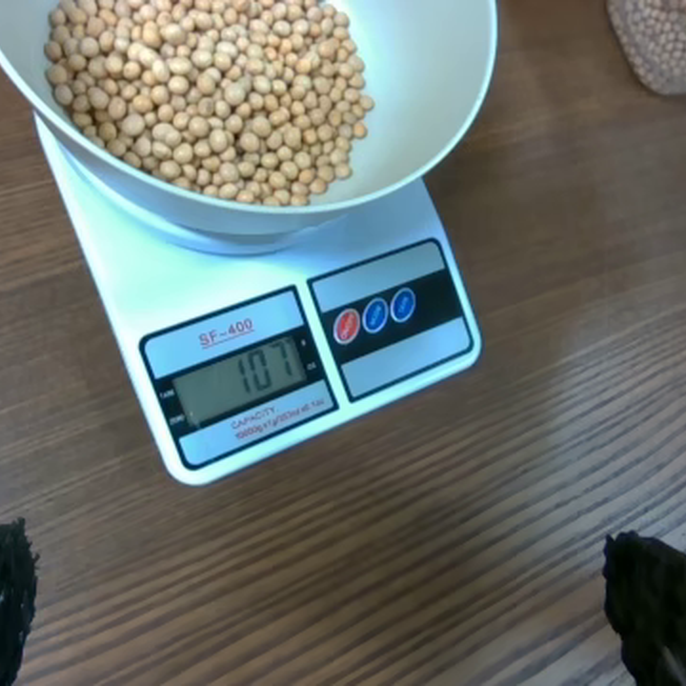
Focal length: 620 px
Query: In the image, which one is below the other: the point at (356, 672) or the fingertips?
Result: the point at (356, 672)
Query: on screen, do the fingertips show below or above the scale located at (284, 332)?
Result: below
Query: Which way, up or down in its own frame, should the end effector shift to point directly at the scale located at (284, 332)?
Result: down
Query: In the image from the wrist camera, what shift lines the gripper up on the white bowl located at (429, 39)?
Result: right 0.037 m, up 0.074 m
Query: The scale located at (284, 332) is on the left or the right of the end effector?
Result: left
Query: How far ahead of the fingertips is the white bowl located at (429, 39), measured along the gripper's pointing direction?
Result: roughly 0.196 m
